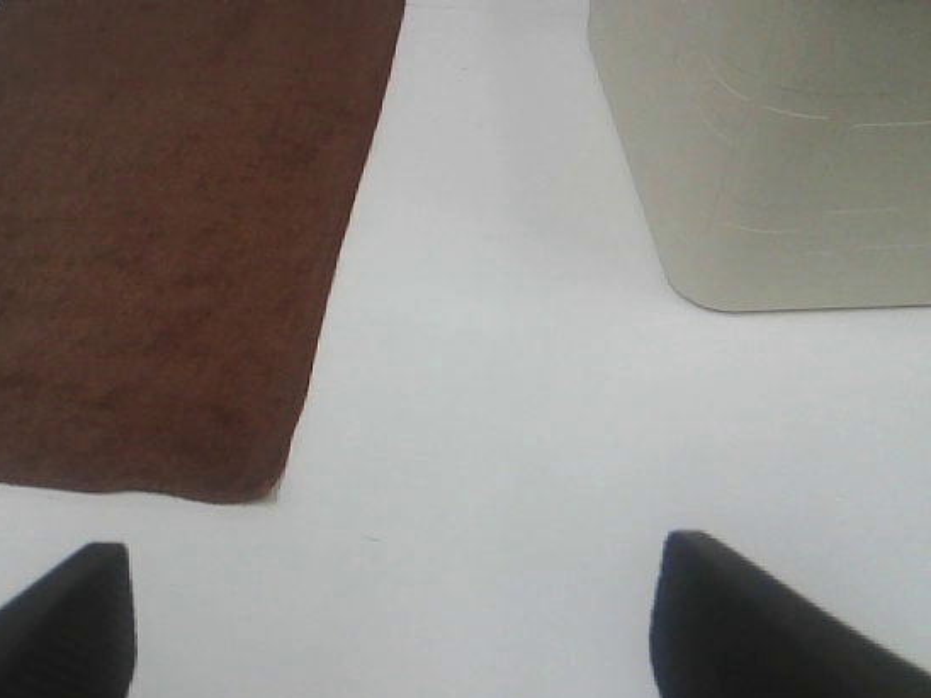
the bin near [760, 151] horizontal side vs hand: right
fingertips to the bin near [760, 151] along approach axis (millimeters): 282
